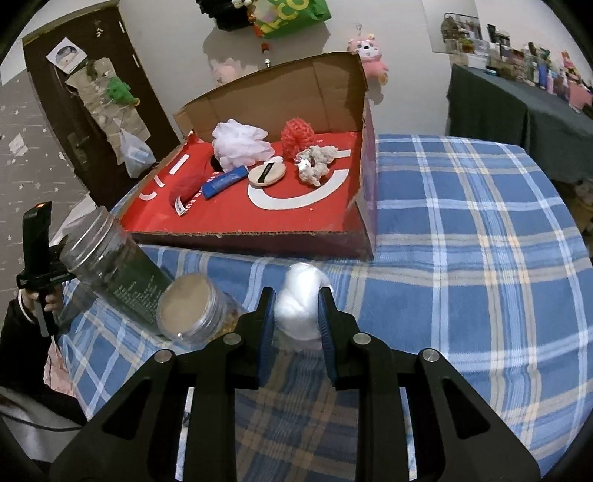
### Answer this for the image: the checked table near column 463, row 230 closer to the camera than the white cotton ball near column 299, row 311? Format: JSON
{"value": false}

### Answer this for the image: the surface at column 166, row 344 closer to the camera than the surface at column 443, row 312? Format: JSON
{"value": false}

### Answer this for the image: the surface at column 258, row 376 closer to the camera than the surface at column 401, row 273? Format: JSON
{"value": true}

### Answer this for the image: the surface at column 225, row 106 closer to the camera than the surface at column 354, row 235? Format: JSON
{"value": false}

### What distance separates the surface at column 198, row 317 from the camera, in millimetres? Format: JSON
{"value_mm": 97}

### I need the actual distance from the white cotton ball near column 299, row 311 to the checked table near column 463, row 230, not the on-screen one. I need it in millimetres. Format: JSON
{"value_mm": 165}

